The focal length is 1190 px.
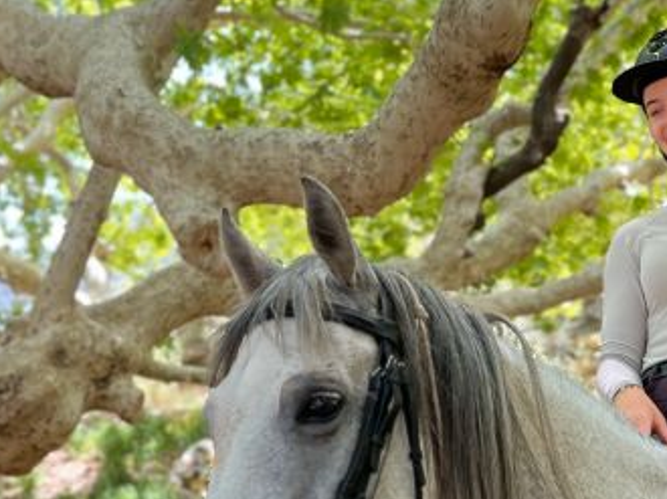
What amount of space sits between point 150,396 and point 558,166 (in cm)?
950

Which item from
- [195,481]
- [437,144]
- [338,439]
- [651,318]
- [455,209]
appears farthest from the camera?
[195,481]

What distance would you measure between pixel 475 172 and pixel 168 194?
9.63 feet

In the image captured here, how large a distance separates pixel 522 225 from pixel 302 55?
128 inches

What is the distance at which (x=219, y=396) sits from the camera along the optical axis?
1944 mm

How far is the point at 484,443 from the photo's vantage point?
2.04 m

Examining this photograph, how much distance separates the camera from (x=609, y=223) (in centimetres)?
1031

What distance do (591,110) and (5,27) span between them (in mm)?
6874

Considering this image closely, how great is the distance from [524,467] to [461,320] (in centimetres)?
29

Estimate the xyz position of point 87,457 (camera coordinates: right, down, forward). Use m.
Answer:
(-3.24, 2.75, 15.47)

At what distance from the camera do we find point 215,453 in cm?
192

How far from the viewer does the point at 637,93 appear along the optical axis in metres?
2.79

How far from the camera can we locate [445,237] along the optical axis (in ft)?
21.3

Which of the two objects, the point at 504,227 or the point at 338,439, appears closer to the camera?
the point at 338,439

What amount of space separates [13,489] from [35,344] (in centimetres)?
1009

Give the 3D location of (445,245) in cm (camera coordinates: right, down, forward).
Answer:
(60, -2, 651)

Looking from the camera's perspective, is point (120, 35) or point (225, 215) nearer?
point (225, 215)

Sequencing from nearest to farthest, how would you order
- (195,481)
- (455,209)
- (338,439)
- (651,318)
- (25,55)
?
(338,439)
(651,318)
(25,55)
(455,209)
(195,481)

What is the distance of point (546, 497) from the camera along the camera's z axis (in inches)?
83.6

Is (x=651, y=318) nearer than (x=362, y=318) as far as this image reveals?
No

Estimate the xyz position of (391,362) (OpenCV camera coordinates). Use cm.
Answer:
(9, 19, 196)

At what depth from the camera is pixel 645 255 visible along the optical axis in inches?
108

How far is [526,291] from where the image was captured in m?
8.22
